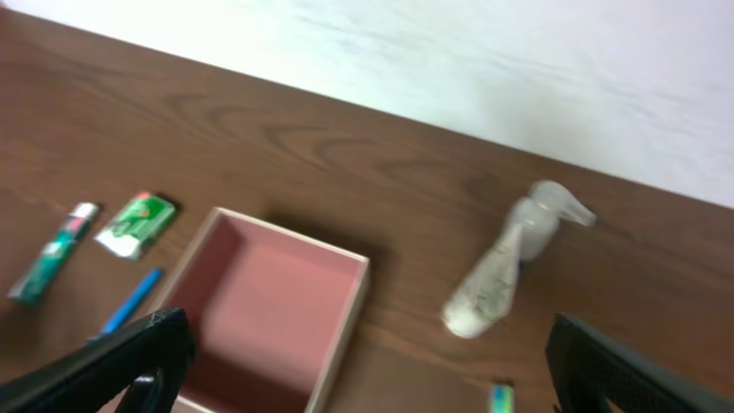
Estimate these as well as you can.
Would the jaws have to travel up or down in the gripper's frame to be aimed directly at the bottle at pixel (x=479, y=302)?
The gripper should go down.
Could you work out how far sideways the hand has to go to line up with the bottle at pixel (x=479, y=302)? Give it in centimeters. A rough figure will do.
From here, 10 centimeters right.
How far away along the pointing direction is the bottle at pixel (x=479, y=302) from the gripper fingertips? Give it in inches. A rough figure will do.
7 inches or so.
